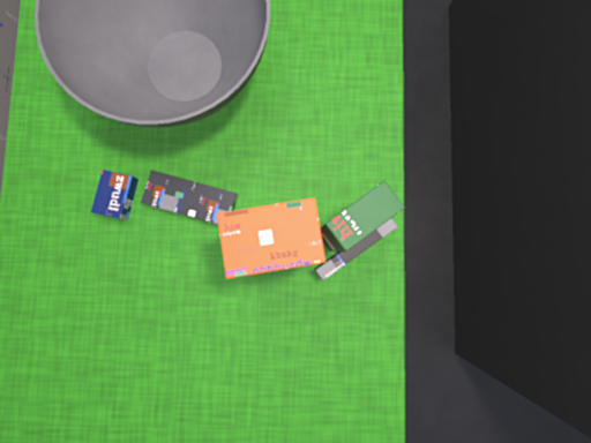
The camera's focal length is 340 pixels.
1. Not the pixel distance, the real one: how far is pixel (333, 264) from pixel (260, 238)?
146 mm
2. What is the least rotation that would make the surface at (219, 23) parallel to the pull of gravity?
44°
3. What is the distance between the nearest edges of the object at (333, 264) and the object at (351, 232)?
6 mm
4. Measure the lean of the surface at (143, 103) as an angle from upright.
42°
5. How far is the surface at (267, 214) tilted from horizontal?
0°
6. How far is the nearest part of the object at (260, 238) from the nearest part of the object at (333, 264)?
11 mm
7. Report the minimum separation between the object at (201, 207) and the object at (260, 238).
17 mm
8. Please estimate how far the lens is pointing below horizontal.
85°
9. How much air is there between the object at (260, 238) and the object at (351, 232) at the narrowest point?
8 mm
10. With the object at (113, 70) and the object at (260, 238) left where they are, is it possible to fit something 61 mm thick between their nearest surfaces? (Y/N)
Y
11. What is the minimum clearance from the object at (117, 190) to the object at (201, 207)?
16 mm
